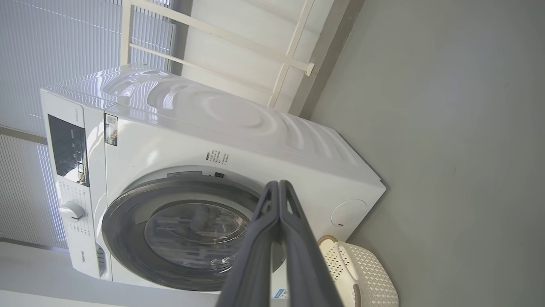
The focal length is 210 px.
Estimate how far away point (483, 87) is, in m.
0.388
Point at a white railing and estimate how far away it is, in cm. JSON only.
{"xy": [284, 58], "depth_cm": 110.2}
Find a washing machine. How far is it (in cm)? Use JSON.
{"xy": [169, 149], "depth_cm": 42.1}
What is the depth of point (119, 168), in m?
0.429
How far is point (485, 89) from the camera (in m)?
0.385
